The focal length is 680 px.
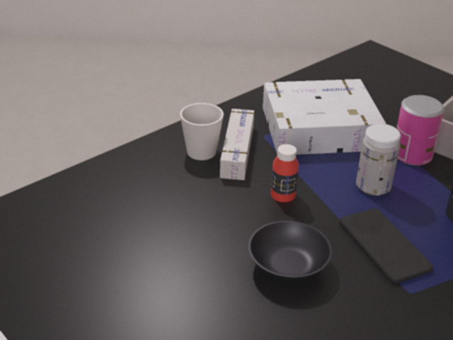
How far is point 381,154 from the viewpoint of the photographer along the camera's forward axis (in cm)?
110.9

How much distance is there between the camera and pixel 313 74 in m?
1.523

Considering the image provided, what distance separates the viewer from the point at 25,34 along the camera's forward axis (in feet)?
11.925

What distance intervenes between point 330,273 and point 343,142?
327mm

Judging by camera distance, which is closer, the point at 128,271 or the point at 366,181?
the point at 128,271

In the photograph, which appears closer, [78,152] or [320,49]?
[78,152]

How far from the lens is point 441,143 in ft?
4.143

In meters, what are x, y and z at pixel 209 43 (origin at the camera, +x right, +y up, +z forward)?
(-0.092, 0.669, 3.594)

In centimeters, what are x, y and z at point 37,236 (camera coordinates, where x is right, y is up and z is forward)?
(-29.6, -10.5, 106.2)

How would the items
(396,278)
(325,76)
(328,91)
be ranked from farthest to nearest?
(325,76) → (328,91) → (396,278)

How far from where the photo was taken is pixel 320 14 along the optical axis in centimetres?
345.9

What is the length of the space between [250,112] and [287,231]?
1.077ft

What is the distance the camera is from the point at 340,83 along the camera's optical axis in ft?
4.482

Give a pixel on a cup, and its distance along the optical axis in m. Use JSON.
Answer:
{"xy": [201, 134], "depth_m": 1.200}

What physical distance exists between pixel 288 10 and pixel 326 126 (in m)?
2.345

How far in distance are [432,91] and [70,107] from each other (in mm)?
1945

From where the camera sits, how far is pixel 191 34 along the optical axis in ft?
11.714

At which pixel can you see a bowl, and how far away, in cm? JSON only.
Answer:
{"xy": [289, 250], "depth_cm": 104.4}

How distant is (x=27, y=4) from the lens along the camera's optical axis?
3.535 meters
